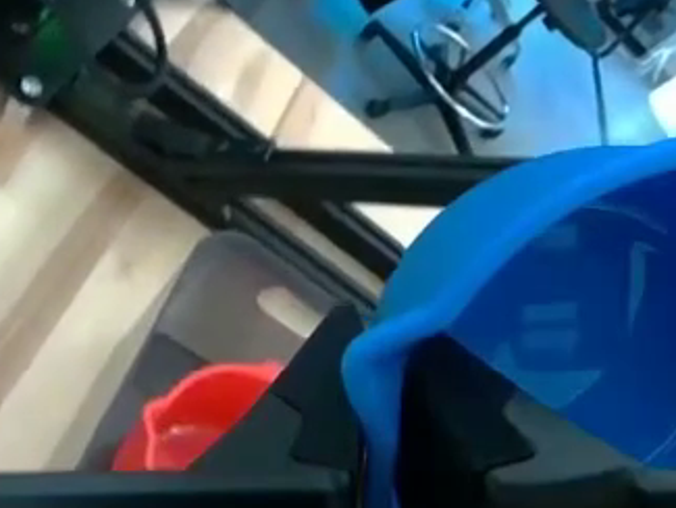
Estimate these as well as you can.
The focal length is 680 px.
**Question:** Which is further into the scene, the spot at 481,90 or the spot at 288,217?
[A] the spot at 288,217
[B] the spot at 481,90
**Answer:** [B] the spot at 481,90

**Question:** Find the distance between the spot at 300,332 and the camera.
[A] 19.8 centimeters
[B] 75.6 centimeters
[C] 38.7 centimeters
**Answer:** [C] 38.7 centimeters

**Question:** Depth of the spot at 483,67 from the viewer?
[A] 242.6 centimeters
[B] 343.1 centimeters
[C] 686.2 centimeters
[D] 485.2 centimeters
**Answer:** [A] 242.6 centimeters

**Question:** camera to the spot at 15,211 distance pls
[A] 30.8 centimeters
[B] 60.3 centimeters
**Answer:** [A] 30.8 centimeters

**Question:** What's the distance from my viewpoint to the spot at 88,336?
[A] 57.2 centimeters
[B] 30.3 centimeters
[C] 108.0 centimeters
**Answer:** [B] 30.3 centimeters

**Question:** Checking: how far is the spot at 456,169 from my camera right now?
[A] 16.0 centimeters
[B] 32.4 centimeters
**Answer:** [B] 32.4 centimeters

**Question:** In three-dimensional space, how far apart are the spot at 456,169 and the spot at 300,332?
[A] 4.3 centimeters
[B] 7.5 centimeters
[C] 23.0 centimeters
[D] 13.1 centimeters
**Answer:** [D] 13.1 centimeters

